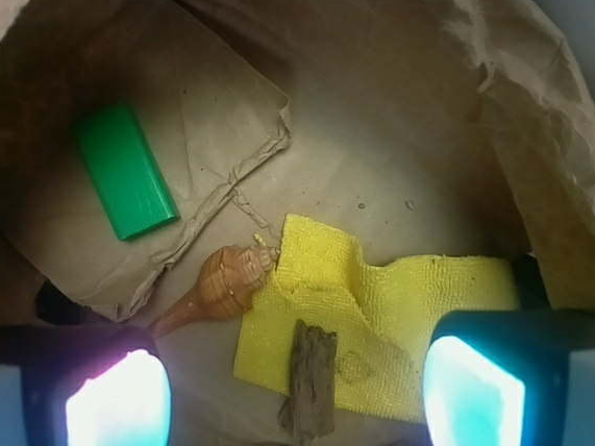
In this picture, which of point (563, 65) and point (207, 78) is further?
point (207, 78)

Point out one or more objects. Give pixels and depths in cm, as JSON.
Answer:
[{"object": "green block", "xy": [124, 172], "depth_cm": 15.5}, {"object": "wood chip", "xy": [311, 380], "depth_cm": 16.4}, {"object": "yellow cloth", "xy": [376, 304], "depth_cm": 16.4}, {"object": "glossy orange-brown seashell", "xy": [221, 285], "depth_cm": 15.5}]

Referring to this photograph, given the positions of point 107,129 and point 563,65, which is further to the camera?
point 107,129

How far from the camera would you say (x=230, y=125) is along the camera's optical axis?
0.17 meters

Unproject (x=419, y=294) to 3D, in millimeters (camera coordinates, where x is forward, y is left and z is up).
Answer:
(175, -62, -36)

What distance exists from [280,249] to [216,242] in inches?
1.35

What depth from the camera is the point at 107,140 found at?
154 mm

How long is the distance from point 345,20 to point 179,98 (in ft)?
0.29

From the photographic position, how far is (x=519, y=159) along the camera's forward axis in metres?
0.13

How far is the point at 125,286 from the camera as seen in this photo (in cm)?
16.5

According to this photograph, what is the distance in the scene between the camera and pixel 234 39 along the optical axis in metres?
0.17

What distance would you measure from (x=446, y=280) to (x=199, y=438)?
0.16 meters

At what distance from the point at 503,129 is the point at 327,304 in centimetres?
10.8

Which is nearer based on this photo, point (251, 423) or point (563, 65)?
point (563, 65)

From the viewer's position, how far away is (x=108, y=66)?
0.536 ft

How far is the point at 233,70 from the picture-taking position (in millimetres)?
172

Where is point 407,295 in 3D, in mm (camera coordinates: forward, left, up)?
(169, -54, -35)

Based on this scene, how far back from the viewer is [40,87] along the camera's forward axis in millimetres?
154
